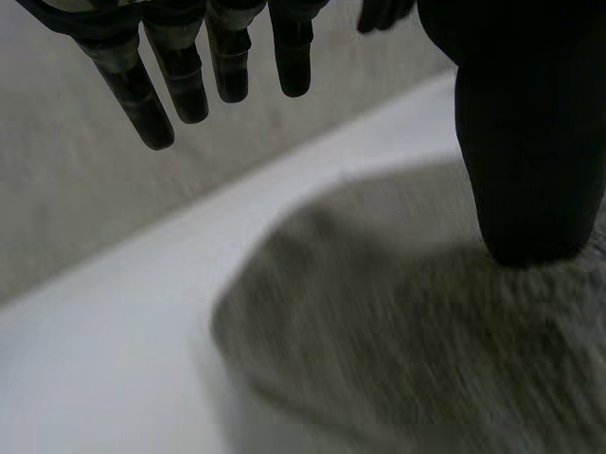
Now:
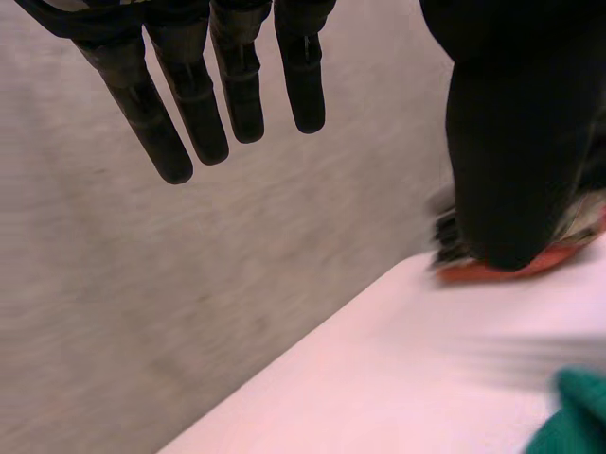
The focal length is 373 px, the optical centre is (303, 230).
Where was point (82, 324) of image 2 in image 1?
[114, 117]
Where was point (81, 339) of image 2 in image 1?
[115, 129]
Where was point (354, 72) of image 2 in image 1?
out of view
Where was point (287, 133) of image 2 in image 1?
out of view
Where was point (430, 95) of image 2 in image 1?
out of view
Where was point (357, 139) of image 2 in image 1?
out of view
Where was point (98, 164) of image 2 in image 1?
out of view
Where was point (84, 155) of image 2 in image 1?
out of view
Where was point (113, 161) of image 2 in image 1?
out of view
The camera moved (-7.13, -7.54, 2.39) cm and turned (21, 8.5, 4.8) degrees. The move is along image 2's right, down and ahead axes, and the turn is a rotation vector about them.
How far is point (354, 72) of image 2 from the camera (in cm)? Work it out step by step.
Match in image 1: out of view, so can't triangulate
Depth ≈ 100.9 cm
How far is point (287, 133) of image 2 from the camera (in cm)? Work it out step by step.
Match in image 1: out of view, so can't triangulate
Depth ≈ 82.6 cm
